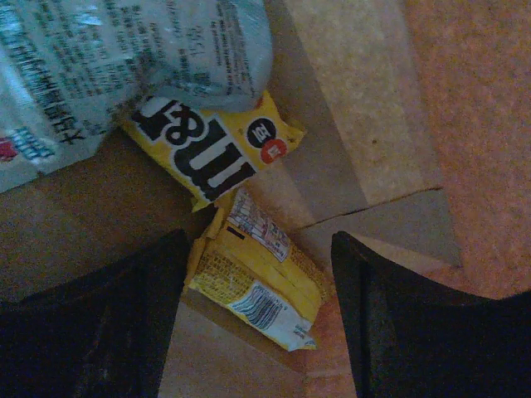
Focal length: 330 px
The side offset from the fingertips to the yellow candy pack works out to 0.004 metres left.
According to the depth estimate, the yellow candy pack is 0.160 metres from the camera.
